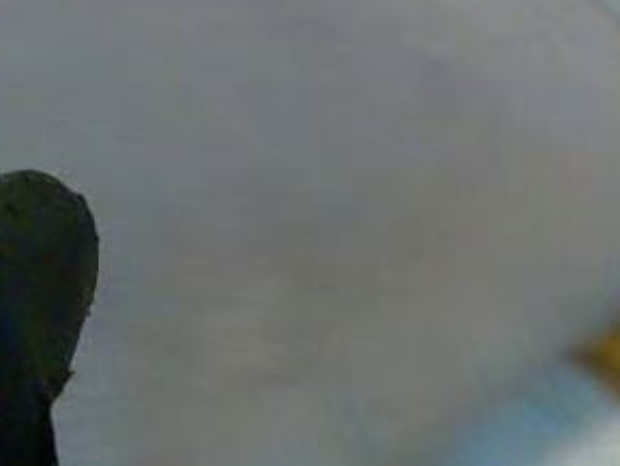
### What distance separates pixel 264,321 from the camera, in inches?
Its depth is about 6.8 in.

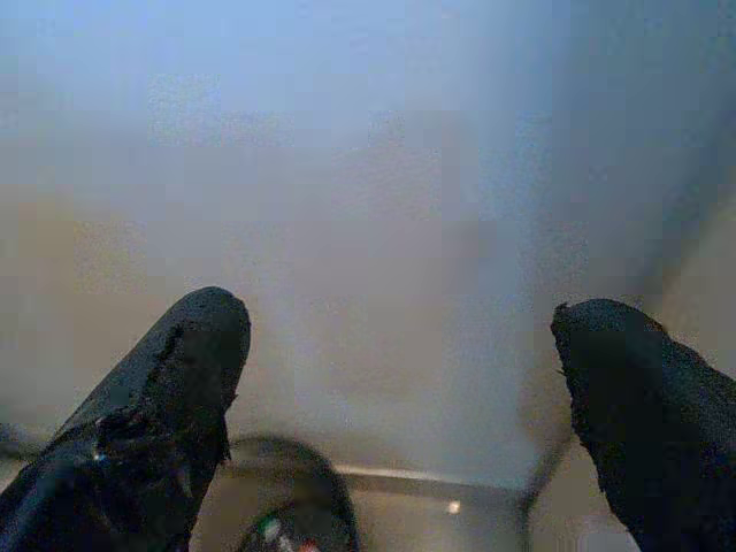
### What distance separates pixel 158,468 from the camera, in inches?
Its depth is about 2.5 in.

